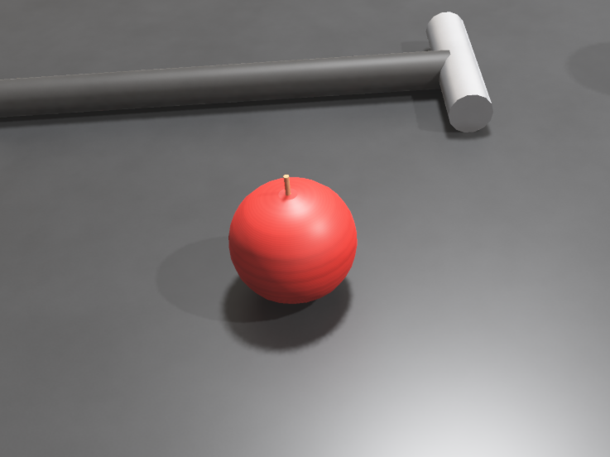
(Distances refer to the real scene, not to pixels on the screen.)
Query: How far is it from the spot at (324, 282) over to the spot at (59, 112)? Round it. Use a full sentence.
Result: The straight-line distance between the spot at (324, 282) and the spot at (59, 112) is 0.26 m.
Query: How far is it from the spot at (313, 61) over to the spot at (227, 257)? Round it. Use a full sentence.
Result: The straight-line distance between the spot at (313, 61) and the spot at (227, 257) is 0.17 m.
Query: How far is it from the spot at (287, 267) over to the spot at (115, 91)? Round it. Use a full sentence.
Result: The straight-line distance between the spot at (287, 267) and the spot at (115, 91) is 0.23 m.
